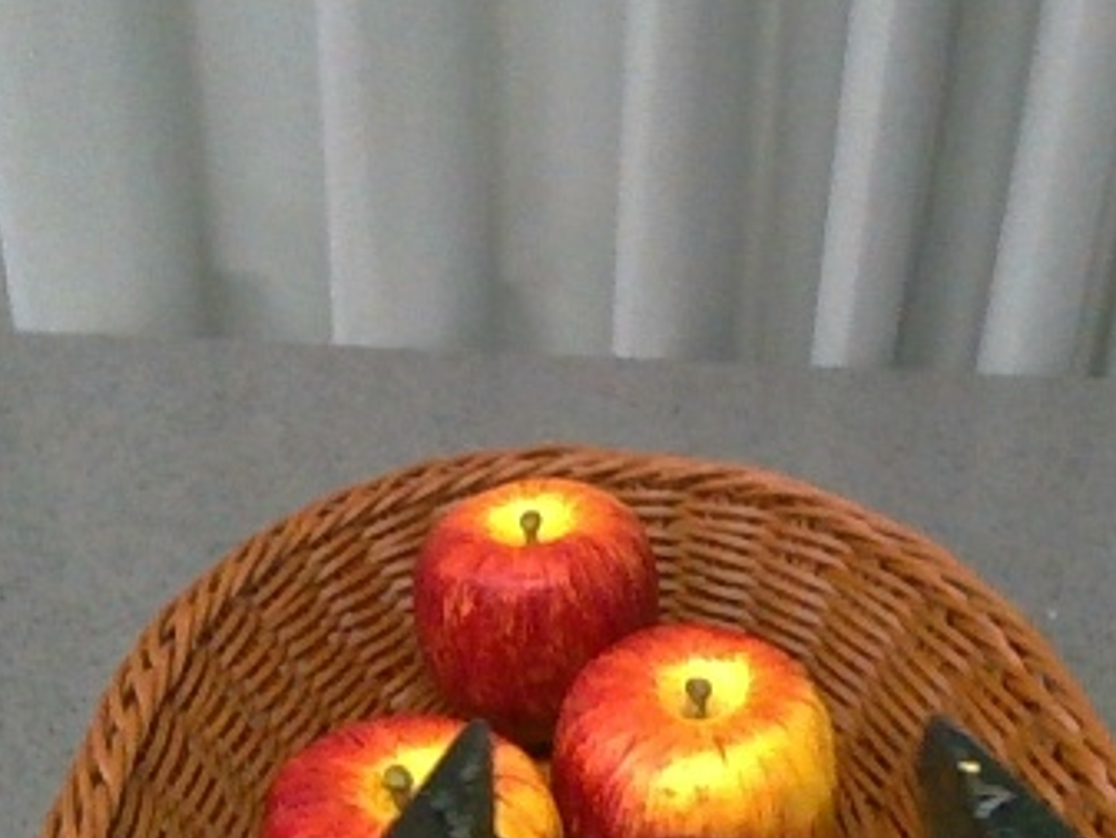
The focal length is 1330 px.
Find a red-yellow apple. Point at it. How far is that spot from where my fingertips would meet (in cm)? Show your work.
Where the fingertips would meet: pixel (677, 739), depth ≈ 10.2 cm
Red-yellow apple: pixel (538, 571), depth ≈ 34.5 cm
Ahead = object depth - fingertip depth = 34.5 - 10.2 = 24.3 cm
Right of the fingertips ≈ -1.5 cm
Down from the fingertips ≈ 0.7 cm
Total distance = sqrt(ahead^2 + right^2 + down^2) = sqrt(24.3^2 + (-1.5)^2 + 0.7^2) = 24.4 cm
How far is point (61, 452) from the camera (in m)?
0.559
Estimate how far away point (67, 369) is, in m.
0.632
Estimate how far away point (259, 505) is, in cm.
52.2
